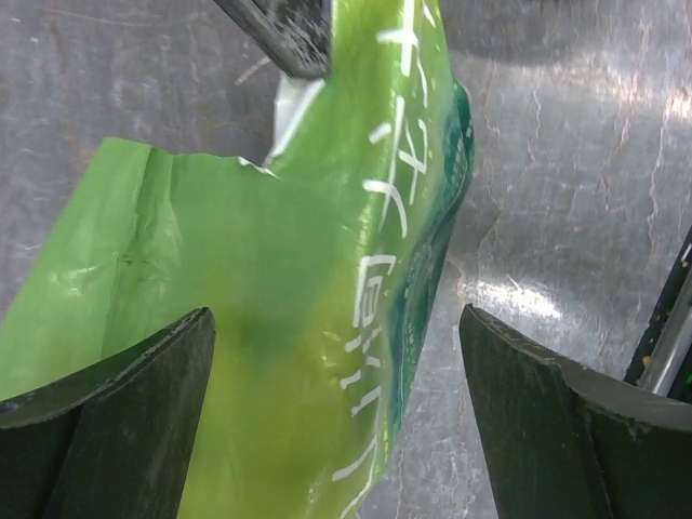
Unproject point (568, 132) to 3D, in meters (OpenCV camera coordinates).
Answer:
(0.152, -0.087, 0.318)

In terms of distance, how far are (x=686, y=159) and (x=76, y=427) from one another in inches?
14.67

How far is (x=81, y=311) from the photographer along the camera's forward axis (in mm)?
145

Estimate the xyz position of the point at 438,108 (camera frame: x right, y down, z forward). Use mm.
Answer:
(36, -58, 180)

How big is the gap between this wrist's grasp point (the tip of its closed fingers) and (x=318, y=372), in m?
0.018

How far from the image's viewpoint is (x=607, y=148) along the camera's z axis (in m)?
0.316

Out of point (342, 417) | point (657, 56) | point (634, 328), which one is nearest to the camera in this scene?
point (342, 417)

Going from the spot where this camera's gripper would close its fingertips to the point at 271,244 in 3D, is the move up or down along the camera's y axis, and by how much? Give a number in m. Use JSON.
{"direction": "up", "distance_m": 0.024}

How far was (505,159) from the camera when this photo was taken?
12.83 inches

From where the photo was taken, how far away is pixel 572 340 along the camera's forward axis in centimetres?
33.9

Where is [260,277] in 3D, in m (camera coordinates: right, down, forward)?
(-0.027, 0.006, 0.148)

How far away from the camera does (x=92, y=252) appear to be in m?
0.146

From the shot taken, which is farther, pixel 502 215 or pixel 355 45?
pixel 502 215

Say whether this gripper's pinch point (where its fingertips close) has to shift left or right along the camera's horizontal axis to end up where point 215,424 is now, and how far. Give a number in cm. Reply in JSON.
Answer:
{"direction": "left", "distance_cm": 3.9}

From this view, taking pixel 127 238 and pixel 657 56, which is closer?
pixel 127 238

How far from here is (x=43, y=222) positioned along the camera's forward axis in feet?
1.243

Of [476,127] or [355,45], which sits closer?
[355,45]

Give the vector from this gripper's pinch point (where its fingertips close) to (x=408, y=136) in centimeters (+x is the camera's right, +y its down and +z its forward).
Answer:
(2.3, -6.0, 0.7)

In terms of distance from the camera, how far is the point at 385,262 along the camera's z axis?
0.510 ft

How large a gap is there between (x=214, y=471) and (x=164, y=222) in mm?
82

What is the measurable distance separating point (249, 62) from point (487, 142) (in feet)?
0.590

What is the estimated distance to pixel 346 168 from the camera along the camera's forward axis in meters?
0.145

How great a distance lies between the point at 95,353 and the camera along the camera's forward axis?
0.144 meters

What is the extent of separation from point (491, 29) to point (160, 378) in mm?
311

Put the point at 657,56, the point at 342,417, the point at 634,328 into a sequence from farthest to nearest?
the point at 634,328 > the point at 657,56 > the point at 342,417

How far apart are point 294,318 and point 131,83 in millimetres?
297
